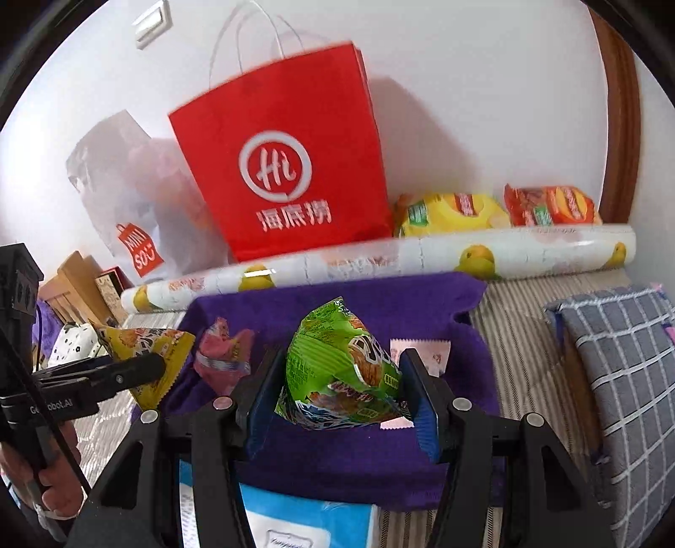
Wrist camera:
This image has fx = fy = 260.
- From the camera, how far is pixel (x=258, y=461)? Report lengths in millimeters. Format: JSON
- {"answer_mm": 174}
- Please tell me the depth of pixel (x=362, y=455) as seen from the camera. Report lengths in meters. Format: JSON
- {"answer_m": 0.171}
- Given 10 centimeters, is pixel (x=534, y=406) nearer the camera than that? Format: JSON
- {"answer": false}
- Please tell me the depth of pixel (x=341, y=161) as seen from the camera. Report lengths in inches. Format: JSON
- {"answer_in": 9.7}
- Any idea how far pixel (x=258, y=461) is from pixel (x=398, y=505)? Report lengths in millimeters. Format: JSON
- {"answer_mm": 120}
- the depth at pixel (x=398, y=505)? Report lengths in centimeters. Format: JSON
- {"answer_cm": 11.7}
